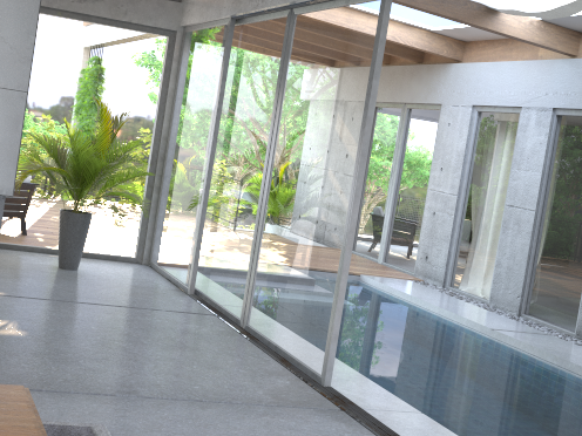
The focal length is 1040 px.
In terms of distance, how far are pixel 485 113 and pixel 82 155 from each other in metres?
5.80

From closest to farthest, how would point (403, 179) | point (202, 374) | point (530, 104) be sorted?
point (202, 374), point (530, 104), point (403, 179)

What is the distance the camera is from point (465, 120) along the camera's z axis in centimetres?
1402

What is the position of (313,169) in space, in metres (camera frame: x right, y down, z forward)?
(0.17, -0.37, 7.81)

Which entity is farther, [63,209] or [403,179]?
[403,179]

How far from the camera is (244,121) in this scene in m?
9.51

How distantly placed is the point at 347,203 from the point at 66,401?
7.93 ft

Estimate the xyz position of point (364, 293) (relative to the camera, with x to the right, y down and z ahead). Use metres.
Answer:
(0.90, 0.93, 12.84)

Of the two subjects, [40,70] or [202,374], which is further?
[40,70]

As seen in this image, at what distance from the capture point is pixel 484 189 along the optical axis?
44.3 ft

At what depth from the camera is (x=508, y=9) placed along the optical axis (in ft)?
36.4

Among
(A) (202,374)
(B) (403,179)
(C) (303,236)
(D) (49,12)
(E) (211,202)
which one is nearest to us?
(A) (202,374)

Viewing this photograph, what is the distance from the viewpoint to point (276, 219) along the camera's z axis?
8.43 metres

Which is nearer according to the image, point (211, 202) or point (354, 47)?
point (354, 47)

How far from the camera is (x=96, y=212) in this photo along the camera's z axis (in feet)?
38.3

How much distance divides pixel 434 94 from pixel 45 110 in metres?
5.97

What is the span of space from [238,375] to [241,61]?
3.75 m

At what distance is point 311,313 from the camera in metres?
7.53

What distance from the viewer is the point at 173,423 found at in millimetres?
5706

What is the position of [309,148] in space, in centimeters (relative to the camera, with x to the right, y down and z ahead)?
(14, -53, 795)

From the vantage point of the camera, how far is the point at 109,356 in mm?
7039

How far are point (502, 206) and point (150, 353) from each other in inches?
270

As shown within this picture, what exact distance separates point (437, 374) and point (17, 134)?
165 inches
